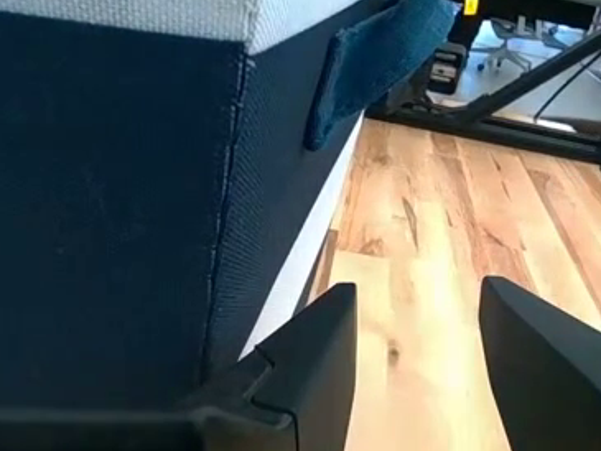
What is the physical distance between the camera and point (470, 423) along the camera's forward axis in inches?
11.49

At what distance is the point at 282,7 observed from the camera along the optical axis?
0.211 ft

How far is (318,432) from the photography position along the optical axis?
7.0cm

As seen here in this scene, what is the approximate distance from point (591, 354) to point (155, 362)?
61 millimetres

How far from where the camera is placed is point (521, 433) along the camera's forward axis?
82mm

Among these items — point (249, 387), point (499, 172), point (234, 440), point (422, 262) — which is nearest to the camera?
point (234, 440)

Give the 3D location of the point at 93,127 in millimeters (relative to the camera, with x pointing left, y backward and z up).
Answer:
(24, -66, 11)

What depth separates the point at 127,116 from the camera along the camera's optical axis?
64mm

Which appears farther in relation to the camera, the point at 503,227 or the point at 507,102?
the point at 507,102

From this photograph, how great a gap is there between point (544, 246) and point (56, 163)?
0.490m

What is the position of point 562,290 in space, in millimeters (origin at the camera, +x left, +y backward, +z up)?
(-219, -422, -55)

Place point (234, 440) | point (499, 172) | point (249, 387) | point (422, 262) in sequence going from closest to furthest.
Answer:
1. point (234, 440)
2. point (249, 387)
3. point (422, 262)
4. point (499, 172)

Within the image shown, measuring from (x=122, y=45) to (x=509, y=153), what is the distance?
0.702 metres

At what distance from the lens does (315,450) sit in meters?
0.068

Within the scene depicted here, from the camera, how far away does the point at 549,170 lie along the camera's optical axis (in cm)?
66.4

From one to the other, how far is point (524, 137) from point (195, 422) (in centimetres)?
75.3

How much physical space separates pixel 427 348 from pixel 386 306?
0.144 feet

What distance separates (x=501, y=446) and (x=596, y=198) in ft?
1.436

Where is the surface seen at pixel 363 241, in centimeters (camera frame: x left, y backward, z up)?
(-5.3, -44.5, -1.3)

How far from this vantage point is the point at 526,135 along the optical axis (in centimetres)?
70.9

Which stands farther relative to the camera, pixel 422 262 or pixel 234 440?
pixel 422 262

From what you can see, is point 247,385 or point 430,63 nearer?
point 247,385

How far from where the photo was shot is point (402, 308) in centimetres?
37.3
